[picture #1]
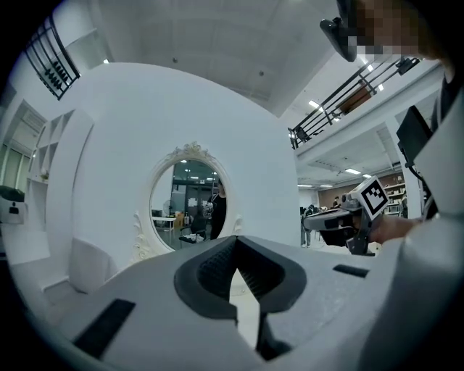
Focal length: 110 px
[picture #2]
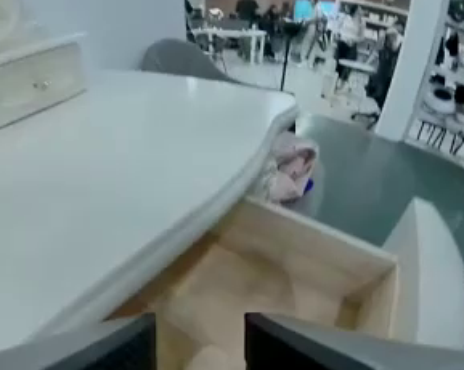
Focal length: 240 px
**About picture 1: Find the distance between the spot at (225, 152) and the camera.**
about 731 mm

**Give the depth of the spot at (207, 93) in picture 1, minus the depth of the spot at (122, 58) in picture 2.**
294 mm

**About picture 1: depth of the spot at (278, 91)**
about 3633 mm

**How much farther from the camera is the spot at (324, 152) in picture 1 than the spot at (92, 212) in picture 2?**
2011 mm

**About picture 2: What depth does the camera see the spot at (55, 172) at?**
about 174 mm

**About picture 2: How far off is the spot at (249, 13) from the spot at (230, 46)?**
about 838 mm

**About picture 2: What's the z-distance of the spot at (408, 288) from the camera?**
about 164 mm

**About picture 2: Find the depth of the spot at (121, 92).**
about 334 mm

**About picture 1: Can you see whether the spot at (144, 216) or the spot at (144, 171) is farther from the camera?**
the spot at (144, 171)

